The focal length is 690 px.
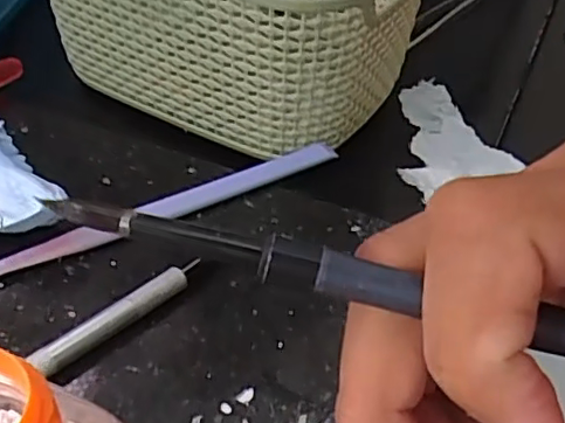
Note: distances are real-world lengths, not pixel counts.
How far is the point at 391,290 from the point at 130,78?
22.3 cm

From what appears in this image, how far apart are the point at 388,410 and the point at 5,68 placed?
24.9 cm

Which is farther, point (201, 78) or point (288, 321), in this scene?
point (201, 78)

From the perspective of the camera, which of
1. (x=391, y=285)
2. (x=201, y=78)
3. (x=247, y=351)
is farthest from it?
(x=201, y=78)

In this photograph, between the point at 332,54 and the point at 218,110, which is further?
the point at 218,110

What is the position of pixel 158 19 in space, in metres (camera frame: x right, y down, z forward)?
(-0.050, -0.077, 0.279)

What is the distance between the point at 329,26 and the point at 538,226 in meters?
0.163

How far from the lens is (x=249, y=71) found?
10.56 inches

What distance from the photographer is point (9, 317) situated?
0.688 feet

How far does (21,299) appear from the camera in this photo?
21.5 centimetres

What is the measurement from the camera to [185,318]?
0.211 meters

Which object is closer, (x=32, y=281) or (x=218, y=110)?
(x=32, y=281)

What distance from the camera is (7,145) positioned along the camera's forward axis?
0.829ft

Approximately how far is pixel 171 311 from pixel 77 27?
162 millimetres

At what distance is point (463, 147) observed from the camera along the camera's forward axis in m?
0.313

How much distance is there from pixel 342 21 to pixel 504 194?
0.518 feet

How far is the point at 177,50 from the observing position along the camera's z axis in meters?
0.284

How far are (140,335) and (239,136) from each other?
11.5 centimetres

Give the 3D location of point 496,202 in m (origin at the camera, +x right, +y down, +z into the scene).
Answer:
(0.032, -0.001, 0.105)

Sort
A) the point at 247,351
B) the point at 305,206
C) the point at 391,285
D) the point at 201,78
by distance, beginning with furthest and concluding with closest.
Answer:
the point at 201,78 > the point at 305,206 > the point at 247,351 > the point at 391,285

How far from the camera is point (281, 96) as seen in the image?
0.888ft

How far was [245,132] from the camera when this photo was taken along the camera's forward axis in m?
0.292

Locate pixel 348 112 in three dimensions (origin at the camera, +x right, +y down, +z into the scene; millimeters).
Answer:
(27, -41, 290)
